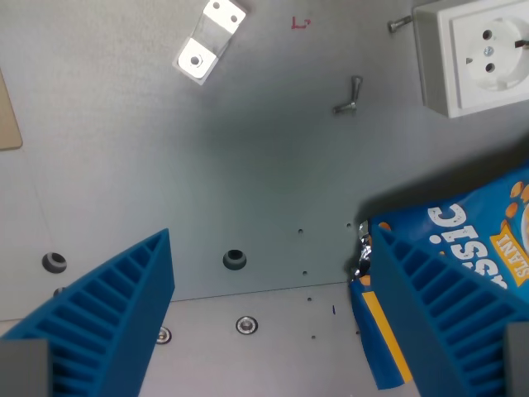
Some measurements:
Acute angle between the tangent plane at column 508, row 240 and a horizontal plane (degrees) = 16
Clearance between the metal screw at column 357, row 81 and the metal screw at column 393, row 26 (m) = 0.032
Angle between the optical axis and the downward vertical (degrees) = 22
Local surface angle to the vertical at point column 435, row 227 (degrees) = 82
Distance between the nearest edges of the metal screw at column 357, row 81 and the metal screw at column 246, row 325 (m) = 0.173
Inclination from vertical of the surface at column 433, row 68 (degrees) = 0
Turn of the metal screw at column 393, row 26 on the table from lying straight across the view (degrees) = 24
